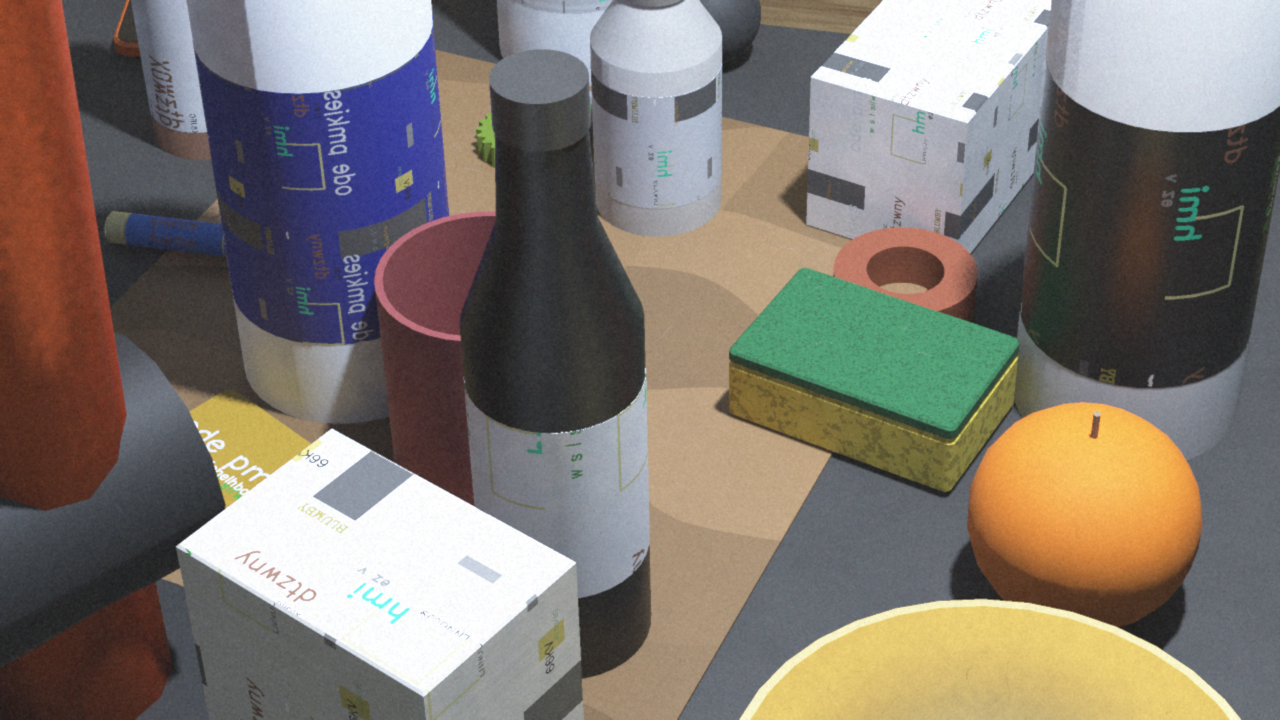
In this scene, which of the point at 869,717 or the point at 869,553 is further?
the point at 869,553

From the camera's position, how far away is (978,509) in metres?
0.856

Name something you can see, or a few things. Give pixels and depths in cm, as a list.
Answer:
- box [927, 117]: 99.6 cm
- sponge [873, 377]: 93.3 cm

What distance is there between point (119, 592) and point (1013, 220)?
1.520ft

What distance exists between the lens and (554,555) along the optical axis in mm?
671

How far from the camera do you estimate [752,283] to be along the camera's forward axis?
1.034m

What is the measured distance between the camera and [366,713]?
2.157ft

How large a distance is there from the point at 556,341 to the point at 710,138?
29.2 cm

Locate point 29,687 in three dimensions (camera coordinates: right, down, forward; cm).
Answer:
(-19.5, 10.4, 78.4)

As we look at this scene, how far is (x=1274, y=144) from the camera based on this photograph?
86.7 centimetres

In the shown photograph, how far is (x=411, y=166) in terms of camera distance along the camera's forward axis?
2.989 ft

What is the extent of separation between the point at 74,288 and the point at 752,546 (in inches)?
12.19

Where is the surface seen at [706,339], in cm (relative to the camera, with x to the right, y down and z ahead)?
(2.7, -0.8, 100.5)

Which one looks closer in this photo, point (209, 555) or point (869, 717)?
point (209, 555)

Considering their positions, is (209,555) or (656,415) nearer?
(209,555)

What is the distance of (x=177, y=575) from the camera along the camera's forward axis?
2.969 feet

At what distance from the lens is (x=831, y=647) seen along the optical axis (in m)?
0.792

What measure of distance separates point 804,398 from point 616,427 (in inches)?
6.29
